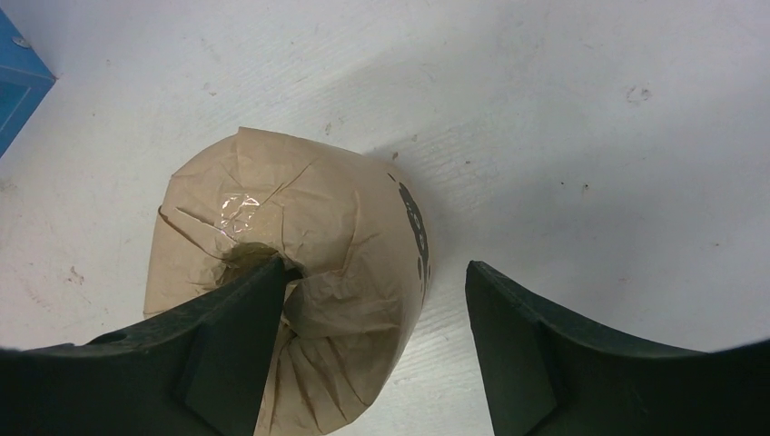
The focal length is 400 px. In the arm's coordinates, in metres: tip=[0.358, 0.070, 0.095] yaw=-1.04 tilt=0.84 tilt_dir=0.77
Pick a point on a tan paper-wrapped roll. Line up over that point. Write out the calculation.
Tan paper-wrapped roll: at (273, 194)
Going straight down, the gripper lands at: (374, 265)
Gap right in the image ≈ -0.028 m
Gap up in the image ≈ 0.027 m
Image right, in the arm's axes = (cos(yaw), sin(yaw)) = (cos(-1.04), sin(-1.04)) = (0.506, -0.862)
Image up, in the arm's axes = (-sin(yaw), cos(yaw)) = (0.862, 0.506)
Move = gap right × image right + gap up × image up = -0.028 × (0.506, -0.862) + 0.027 × (0.862, 0.506) = (0.009, 0.038) m
Goal = tip + move = (0.358, 0.070) + (0.009, 0.038) = (0.367, 0.108) m
Length of the move = √(0.009² + 0.038²) = 0.039 m
Already lined up (within 0.02 m)? 0.039 ≥ 0.02, so no
